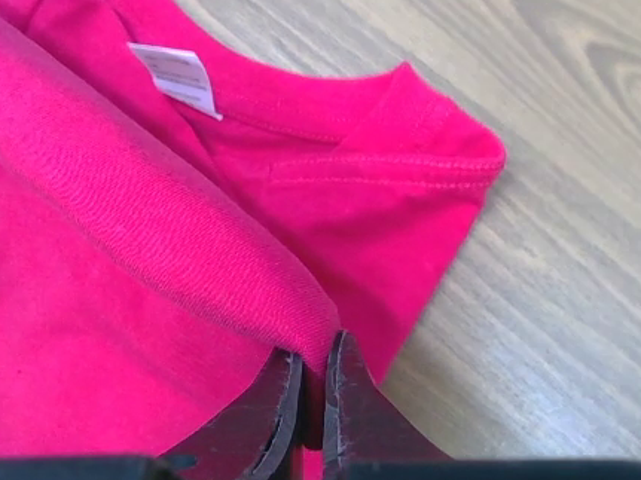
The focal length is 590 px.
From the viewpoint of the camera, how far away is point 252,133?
238 millimetres

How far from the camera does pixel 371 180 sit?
21.9 cm

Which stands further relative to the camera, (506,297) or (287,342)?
(506,297)

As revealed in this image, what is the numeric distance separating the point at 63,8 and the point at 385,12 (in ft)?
0.43

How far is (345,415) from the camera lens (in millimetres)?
90

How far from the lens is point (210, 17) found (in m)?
0.25

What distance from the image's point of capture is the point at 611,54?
0.22 m

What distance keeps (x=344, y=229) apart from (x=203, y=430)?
5.53 inches

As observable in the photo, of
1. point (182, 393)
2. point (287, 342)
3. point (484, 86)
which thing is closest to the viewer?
point (287, 342)

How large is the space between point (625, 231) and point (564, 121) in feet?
0.15

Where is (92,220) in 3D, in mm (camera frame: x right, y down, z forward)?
(-53, -4, 140)

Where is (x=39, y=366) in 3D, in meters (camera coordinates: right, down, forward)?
(-0.103, 0.047, 0.216)

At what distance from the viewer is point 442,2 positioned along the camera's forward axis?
23.7 cm

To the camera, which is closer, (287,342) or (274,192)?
(287,342)

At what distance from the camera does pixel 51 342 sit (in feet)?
0.71

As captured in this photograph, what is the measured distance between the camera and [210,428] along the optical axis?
87mm

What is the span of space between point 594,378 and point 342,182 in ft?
0.38

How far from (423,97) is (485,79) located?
0.03 metres

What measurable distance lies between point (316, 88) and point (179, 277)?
0.417 ft

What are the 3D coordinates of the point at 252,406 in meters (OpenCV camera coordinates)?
(-0.011, 0.027, 0.095)

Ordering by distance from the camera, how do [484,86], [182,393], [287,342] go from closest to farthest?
[287,342] → [182,393] → [484,86]

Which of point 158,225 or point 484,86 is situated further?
point 484,86

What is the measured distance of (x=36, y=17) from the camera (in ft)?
0.79
